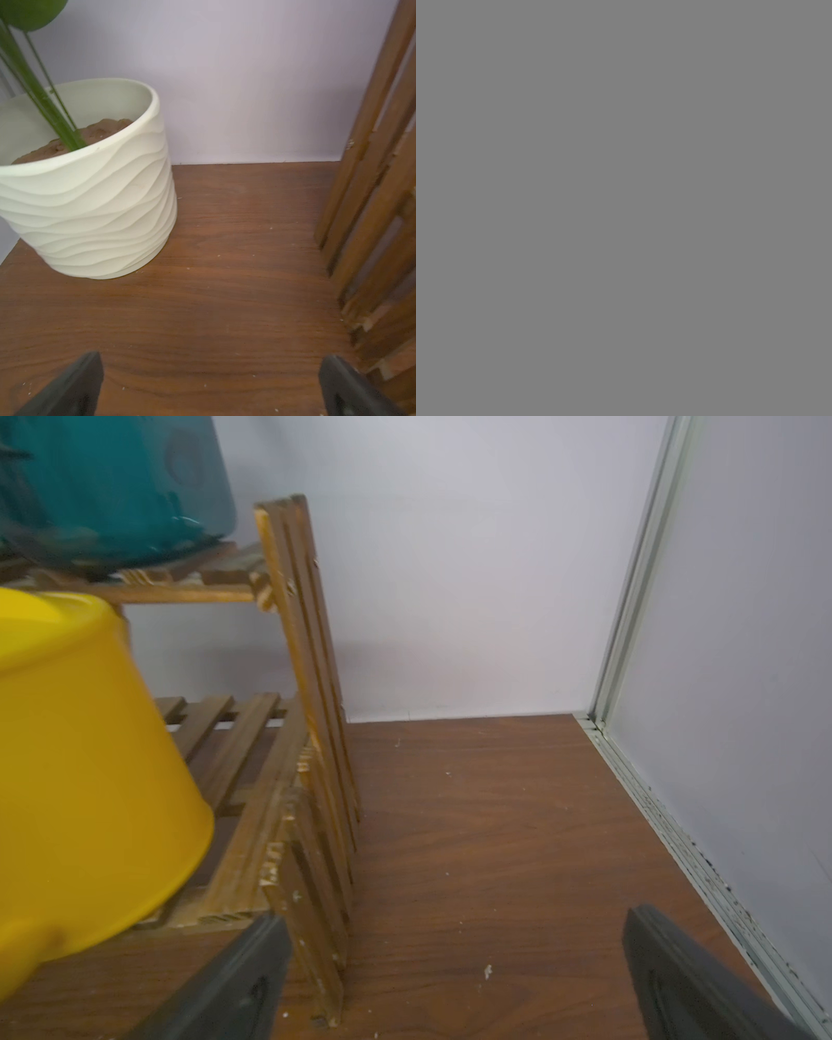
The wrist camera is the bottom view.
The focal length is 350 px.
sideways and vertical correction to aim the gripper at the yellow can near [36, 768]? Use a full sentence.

To center the yellow can near [36, 768] on the tool axis, the gripper moves 13.9 centimetres to the left and 2.4 centimetres up.

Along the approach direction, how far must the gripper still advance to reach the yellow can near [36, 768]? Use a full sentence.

Depth-wise, along the approach, the yellow can near [36, 768] lies in front of the fingers by 3.7 centimetres.

